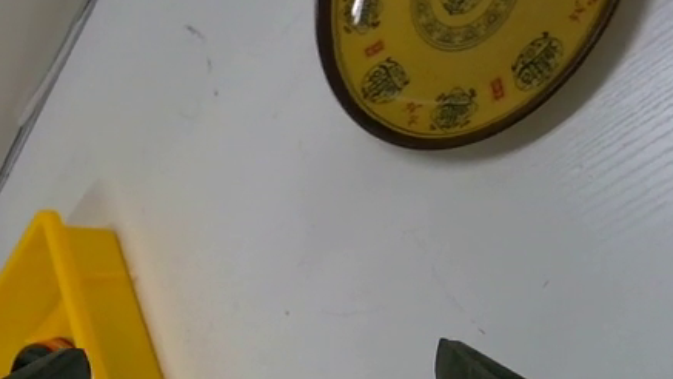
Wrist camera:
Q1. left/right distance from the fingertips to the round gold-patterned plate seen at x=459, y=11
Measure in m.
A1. right 0.082

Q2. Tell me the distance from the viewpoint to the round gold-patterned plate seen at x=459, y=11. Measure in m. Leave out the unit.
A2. 0.262

